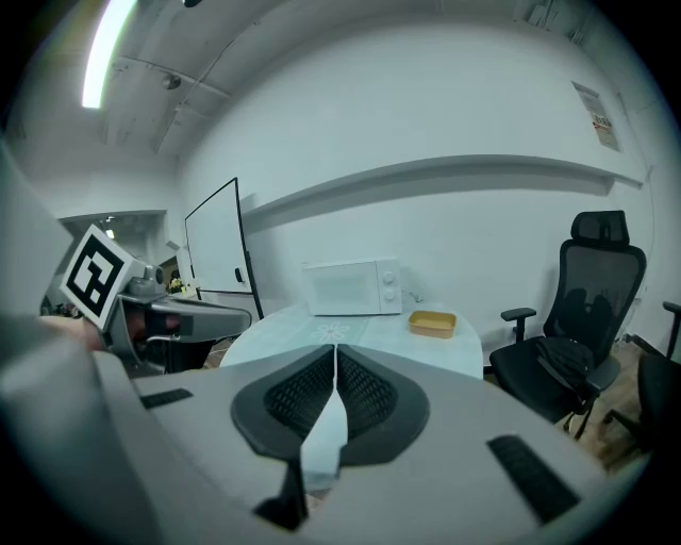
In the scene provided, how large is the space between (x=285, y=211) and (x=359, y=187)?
24.23 inches

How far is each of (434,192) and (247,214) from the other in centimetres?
143.1

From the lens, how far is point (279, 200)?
42.29 inches

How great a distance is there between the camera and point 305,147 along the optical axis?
2.906ft

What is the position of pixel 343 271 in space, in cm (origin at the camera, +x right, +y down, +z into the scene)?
(1.3, 1.2, 69.9)

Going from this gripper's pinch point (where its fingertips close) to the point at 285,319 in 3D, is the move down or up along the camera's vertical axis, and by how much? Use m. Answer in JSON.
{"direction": "down", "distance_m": 0.215}

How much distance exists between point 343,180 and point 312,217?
1.196ft

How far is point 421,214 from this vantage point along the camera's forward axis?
860mm

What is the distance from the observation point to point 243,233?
104.5 cm

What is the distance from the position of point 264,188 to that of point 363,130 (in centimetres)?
79.5

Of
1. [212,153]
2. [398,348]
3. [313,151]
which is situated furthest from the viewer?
[212,153]

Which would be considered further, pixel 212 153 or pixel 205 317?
pixel 212 153

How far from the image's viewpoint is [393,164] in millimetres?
732

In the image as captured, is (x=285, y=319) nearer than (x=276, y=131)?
Yes

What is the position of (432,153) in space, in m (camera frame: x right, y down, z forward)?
(0.472, -0.590, 0.645)

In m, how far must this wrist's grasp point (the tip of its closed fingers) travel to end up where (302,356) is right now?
0.023

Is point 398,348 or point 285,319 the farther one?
point 285,319

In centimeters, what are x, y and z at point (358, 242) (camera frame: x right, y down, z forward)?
(11.9, -17.9, 104.4)

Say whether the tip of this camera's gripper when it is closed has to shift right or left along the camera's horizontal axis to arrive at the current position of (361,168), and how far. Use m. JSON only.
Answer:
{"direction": "right", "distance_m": 0.124}

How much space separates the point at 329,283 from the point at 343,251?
42.1cm

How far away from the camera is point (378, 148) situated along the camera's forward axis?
73.9 cm

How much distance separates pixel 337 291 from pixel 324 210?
2.106 ft

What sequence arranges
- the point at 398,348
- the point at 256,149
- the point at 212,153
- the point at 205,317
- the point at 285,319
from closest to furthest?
the point at 205,317, the point at 398,348, the point at 285,319, the point at 256,149, the point at 212,153

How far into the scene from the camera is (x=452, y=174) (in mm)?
738

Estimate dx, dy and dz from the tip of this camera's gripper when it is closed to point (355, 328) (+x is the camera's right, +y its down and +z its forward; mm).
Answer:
(72, 191, 526)

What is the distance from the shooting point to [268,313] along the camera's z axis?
4.975ft

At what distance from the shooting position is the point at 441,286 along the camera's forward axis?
35.20 inches
